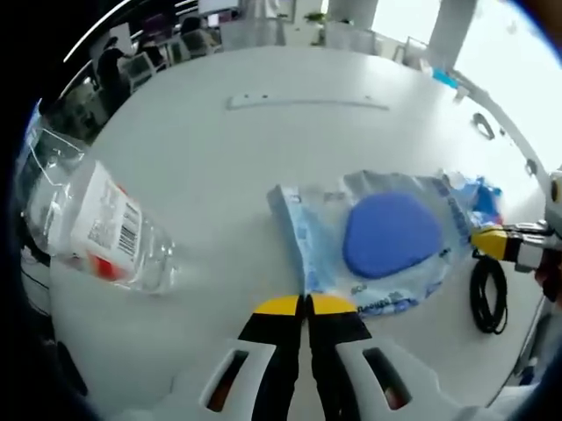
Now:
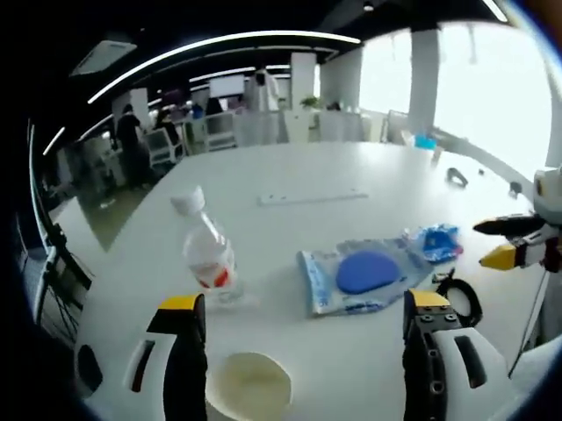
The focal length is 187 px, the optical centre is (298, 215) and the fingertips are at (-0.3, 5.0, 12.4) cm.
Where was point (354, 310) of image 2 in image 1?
[372, 313]
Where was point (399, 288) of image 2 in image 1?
[440, 270]
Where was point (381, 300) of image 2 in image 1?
[415, 291]
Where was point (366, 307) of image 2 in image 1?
[392, 306]
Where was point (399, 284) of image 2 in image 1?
[440, 262]
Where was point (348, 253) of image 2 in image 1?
[364, 192]
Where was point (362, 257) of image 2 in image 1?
[386, 203]
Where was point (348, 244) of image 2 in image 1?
[364, 176]
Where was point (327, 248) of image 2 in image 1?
[330, 182]
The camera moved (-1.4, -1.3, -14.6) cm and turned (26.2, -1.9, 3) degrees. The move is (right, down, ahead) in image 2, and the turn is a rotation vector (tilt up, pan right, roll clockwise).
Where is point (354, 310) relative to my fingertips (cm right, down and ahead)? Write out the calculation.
In image 1: (372, 313)
Lens distortion: large, but it mostly cancels out here
Without the rotation = (372, 313) rotated by (-26.2, 1.9, -3) degrees = (429, 467)
Disparity in y = 467 − 310 = 157 px
Pixels from centre = 467 − 215 = 252 px
Depth = (focal length × move down − pixels from centre × move ahead) ÷ disparity = (187 × (-1.3) − 252 × (-14.6)) ÷ 157 = (-243.1 − (-3679.2)) ÷ 157 = 3436.1 ÷ 157 = 21.9 cm
Right of the camera ≈ 7.5 cm
Down from the camera ≈ 12.8 cm
From the fingertips = (right, down, depth) − fingertips = (7.5, 12.8, 21.9) − (-0.3, 5.0, 12.4) = (7.8, 7.8, 9.5) cm
If I closed now, would that point be between the fingertips? no
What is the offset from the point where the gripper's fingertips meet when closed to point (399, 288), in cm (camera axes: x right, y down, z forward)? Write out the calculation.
In image 1: (440, 270)
Lens distortion: too large to triangulate
Depth by eye ≈ 24.3 cm
Right of the camera ≈ 15.7 cm
Down from the camera ≈ 11.4 cm
From the fingertips = (right, down, depth) − fingertips = (15.7, 11.4, 24.3) − (-0.3, 5.0, 12.4) = (16.0, 6.4, 11.9) cm
If I closed now, would that point be between the fingertips? no
